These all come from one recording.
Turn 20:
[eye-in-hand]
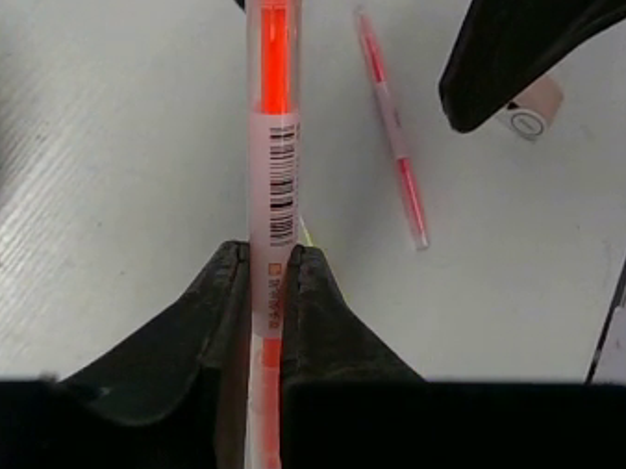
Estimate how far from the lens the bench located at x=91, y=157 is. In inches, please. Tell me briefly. Roughly 14.5 inches from the viewpoint.
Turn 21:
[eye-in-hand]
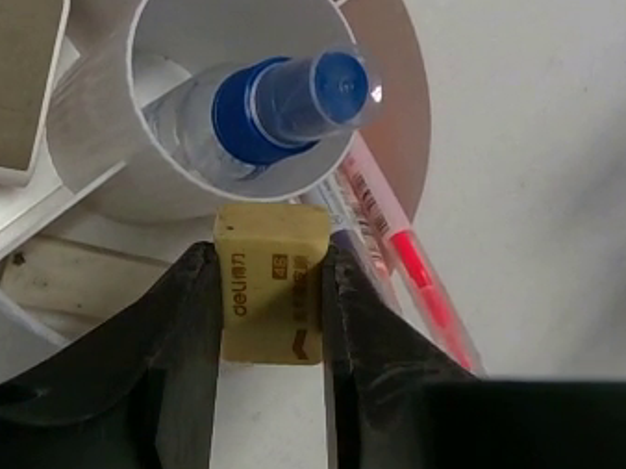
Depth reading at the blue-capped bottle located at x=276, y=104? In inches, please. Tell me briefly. I'd estimate 5.8 inches.
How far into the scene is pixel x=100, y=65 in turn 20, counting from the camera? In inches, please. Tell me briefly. Pixel x=100, y=65 in turn 20 sits about 14.9 inches away.
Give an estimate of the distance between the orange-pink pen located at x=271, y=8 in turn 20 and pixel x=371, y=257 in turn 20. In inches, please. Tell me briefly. About 11.7 inches, straight-line.
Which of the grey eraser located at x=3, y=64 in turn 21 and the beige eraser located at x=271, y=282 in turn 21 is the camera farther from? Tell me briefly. The grey eraser is the farther one.
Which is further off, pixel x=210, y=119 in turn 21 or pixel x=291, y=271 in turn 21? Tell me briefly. Pixel x=210, y=119 in turn 21, I'd say.
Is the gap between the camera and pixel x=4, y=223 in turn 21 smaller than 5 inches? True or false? false
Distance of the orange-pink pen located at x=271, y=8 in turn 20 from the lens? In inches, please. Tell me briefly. Looks like 4.8 inches.
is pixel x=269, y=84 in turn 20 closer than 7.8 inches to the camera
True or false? true
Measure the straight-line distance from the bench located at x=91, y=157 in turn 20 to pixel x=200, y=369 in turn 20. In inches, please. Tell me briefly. 12.0 inches
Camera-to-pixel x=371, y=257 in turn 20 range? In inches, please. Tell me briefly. I'd estimate 16.3 inches.
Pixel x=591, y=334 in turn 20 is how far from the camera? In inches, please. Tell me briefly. Pixel x=591, y=334 in turn 20 sits about 18.0 inches away.
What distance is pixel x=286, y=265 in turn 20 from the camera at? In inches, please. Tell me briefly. About 5.5 inches.
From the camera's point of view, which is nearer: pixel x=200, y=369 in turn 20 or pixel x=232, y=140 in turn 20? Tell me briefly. Going with pixel x=200, y=369 in turn 20.
